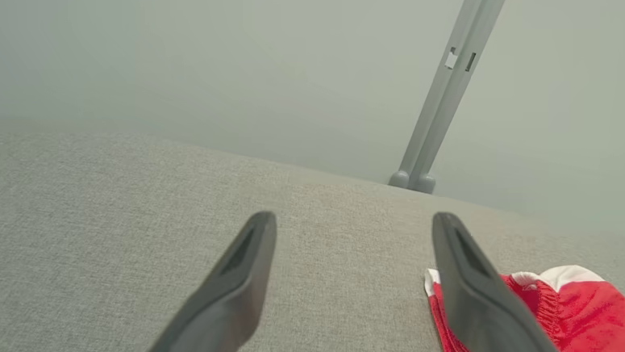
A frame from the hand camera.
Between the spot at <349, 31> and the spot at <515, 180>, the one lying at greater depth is the spot at <515, 180>.
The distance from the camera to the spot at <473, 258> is 0.089 m.
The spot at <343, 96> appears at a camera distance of 0.711 m.
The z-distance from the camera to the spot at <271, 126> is 0.734 m.
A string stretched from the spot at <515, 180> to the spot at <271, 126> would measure 0.529 m.
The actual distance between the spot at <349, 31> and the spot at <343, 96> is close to 0.108 m.
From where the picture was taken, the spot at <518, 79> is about 0.711 m away.
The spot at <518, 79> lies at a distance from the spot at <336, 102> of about 0.341 m.
